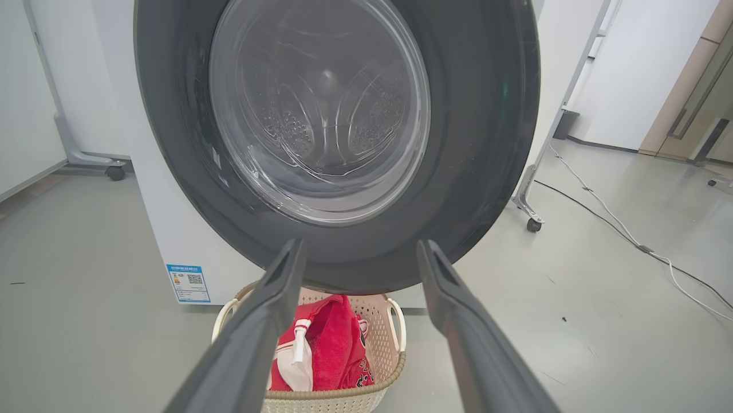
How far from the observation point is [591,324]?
0.701m

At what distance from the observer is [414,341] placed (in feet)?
2.081

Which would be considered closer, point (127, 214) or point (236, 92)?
point (236, 92)

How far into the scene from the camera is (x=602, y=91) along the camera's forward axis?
236.3 cm

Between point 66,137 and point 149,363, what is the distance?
0.881 metres

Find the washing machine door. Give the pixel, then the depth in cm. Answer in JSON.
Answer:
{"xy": [469, 143], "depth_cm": 26.3}

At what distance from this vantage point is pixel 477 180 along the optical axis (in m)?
0.270

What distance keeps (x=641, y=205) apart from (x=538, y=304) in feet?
4.399

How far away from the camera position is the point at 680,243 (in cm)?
119.1

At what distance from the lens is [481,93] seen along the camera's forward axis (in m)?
0.243

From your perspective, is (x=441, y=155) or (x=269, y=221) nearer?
(x=441, y=155)

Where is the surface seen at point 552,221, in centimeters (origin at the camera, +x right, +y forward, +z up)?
(76.9, 115.6, -0.9)

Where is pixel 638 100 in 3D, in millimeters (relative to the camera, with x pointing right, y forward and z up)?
(2407, 2374, 1057)

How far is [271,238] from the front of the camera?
1.301 ft

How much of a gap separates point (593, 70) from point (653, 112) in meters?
0.744

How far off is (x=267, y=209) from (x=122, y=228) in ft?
1.808

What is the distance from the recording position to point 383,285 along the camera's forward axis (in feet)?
1.135

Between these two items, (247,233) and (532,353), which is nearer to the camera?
(247,233)
